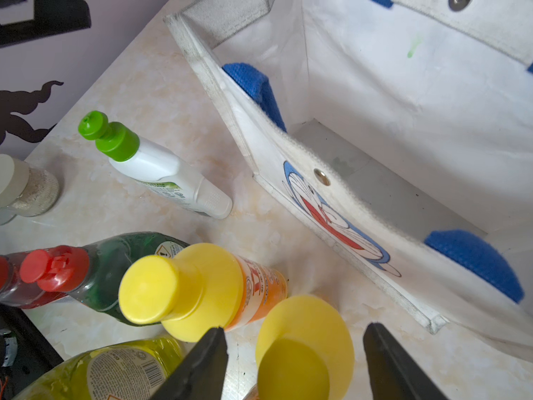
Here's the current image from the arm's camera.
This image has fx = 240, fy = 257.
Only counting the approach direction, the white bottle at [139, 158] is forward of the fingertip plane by 161 millimetres.
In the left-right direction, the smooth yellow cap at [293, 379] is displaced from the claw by 1 millimetre to the left.
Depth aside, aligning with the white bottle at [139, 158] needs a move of 152 millimetres to the left and 22 millimetres up.
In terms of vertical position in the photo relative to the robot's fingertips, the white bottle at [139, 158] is further up.
